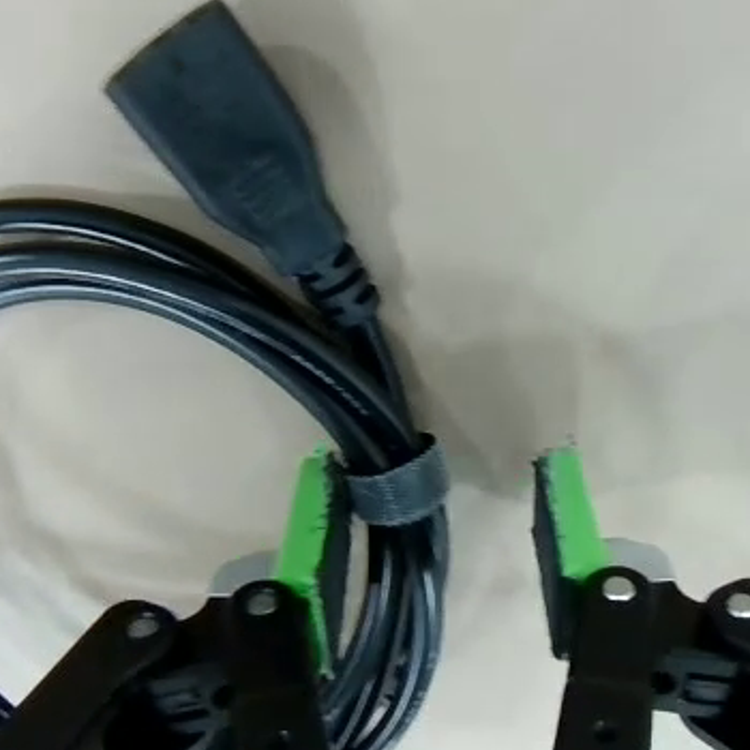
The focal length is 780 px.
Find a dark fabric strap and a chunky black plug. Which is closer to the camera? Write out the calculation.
Dark fabric strap: at (395, 498), depth ≈ 14.0 cm
Chunky black plug: at (200, 93), depth ≈ 11.1 cm
Depths: 11.1 < 14.0
Answer: chunky black plug
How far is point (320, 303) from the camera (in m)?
0.138
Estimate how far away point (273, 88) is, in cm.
11.5
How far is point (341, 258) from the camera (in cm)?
13.3
